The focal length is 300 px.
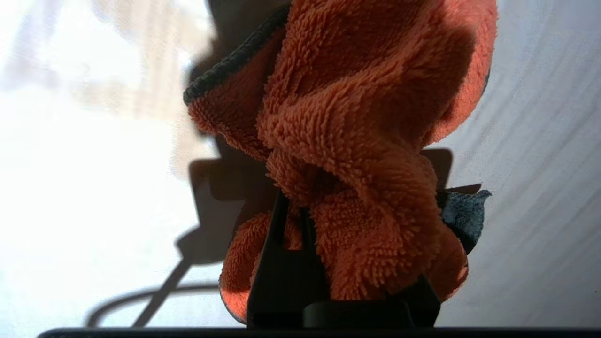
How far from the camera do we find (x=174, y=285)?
0.515ft

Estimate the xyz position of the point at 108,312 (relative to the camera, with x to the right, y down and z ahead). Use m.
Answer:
(-0.104, 0.077, 0.162)

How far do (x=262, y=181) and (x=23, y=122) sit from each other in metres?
0.086

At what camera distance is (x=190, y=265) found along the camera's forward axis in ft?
0.494

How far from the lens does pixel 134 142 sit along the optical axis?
4.41 inches

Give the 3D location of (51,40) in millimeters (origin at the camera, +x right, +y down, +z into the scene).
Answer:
(-78, -40, 94)

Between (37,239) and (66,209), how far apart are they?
0.024m

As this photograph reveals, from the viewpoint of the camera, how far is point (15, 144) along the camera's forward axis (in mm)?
108

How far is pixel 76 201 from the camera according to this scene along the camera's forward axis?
0.400ft

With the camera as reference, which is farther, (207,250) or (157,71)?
(207,250)

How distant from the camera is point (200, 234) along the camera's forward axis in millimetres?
141

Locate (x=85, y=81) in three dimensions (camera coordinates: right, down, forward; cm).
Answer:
(-7.2, -2.9, 10.0)

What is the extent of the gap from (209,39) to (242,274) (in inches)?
3.42

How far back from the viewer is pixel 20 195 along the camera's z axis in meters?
0.118

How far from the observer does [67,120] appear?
0.106m

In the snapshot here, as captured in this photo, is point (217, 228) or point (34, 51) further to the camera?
point (217, 228)

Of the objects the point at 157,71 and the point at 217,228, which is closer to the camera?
the point at 157,71

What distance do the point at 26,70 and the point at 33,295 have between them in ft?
0.380

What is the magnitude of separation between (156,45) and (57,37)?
2.9cm

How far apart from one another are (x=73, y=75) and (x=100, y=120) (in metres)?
0.016

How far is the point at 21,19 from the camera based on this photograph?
91 millimetres
